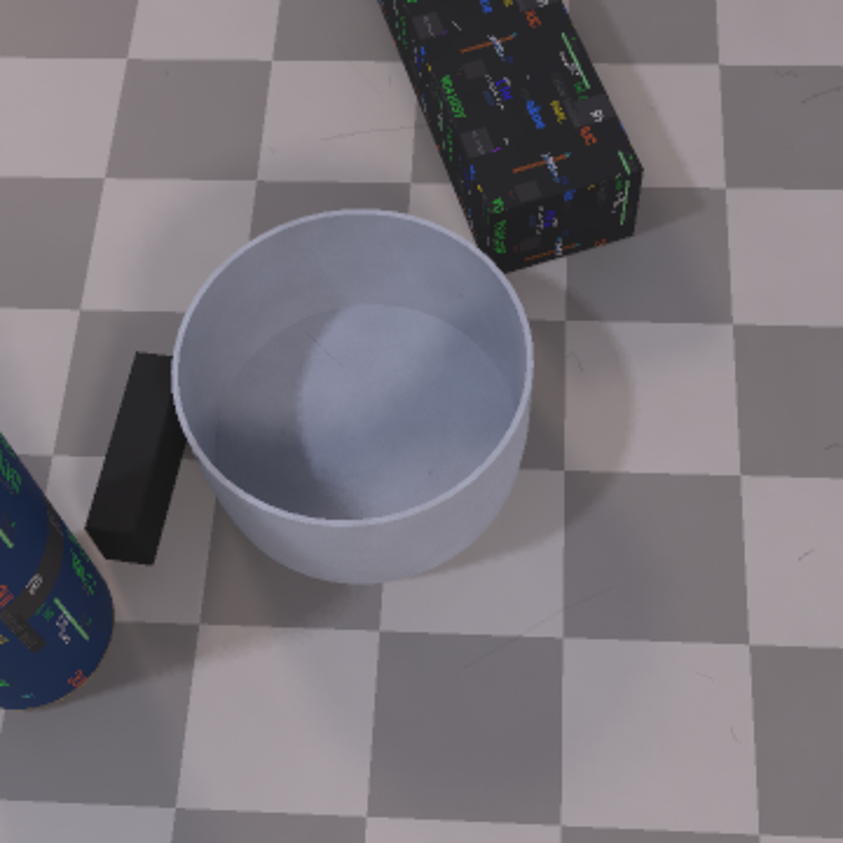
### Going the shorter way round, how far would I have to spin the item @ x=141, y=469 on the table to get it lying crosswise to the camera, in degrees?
80 deg.

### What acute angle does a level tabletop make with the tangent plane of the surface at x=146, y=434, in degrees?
1 deg.

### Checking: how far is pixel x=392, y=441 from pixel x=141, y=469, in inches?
3.2 in.

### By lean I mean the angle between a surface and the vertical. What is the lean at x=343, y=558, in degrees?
2 deg.

